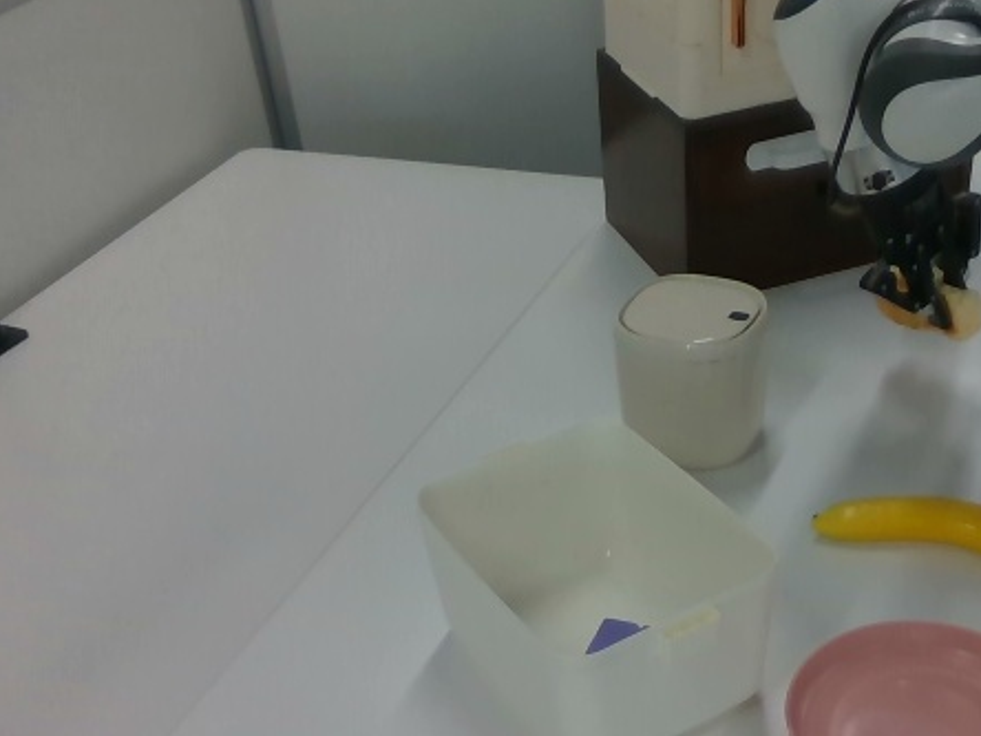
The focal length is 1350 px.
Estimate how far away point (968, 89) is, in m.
0.96
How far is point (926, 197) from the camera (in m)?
1.16
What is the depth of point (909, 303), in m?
1.23
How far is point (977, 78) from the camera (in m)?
0.95
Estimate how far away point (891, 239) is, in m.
1.19
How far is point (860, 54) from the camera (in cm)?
106.1
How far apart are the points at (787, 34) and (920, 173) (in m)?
0.18
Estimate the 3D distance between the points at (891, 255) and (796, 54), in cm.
21.5
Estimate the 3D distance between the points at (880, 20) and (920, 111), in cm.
12.1
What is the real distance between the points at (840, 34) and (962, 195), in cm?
24.3
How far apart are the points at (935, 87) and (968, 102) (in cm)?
2.6
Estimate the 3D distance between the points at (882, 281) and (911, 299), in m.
0.04
